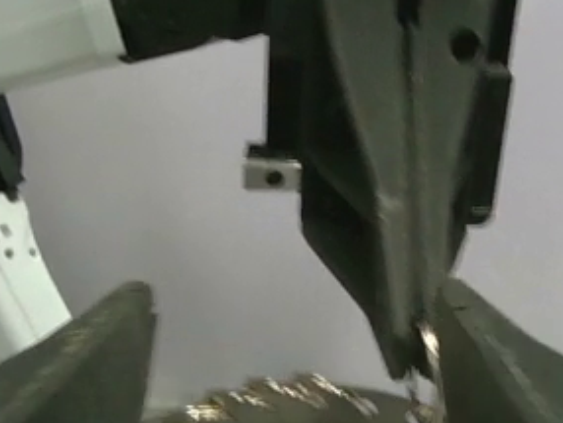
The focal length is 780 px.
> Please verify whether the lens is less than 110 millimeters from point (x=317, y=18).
No.
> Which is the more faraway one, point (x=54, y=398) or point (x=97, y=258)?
Point (x=97, y=258).
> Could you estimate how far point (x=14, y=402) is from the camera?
Approximately 91 millimeters.
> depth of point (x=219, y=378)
Approximately 822 millimeters.
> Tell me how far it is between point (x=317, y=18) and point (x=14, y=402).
Approximately 144 millimeters.
